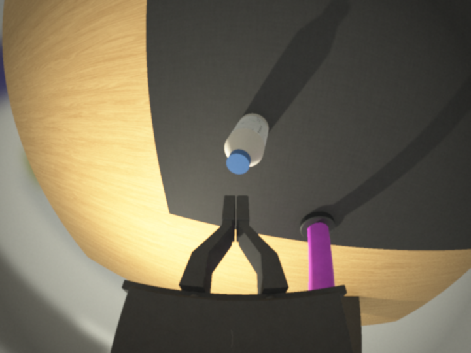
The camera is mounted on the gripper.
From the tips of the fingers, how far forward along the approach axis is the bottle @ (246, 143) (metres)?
0.127

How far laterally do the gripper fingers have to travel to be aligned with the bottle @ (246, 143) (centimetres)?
1.1 right

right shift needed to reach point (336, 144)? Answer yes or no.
yes

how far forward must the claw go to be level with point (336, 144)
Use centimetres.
20.4

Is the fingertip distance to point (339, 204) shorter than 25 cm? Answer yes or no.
no

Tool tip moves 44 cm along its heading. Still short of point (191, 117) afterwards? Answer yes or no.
no

